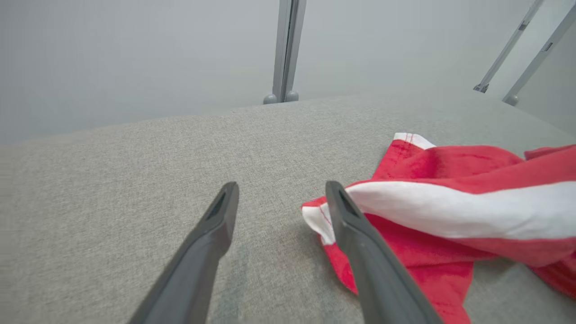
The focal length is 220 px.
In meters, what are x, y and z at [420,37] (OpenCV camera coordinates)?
(0.430, -0.438, 0.697)

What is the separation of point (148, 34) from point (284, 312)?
521mm

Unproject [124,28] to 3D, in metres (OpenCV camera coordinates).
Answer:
(-0.300, -0.263, 0.389)

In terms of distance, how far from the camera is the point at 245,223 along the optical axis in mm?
161

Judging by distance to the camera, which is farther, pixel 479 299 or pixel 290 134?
pixel 290 134

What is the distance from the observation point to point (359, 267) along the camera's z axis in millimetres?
70

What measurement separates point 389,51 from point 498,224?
739 millimetres

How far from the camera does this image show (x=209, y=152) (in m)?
0.218

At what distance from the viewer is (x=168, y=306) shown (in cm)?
5.2

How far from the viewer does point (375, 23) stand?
0.607 metres

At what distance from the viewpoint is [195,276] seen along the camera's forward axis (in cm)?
6.2

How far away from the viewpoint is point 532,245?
0.366ft

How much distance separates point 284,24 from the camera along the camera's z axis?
0.512 metres

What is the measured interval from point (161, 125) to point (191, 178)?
114 millimetres

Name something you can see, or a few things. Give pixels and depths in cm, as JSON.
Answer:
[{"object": "garment", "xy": [450, 211], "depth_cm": 11.2}]

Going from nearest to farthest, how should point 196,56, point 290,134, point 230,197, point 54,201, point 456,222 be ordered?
point 230,197 < point 456,222 < point 54,201 < point 290,134 < point 196,56

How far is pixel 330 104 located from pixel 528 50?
1.116 metres
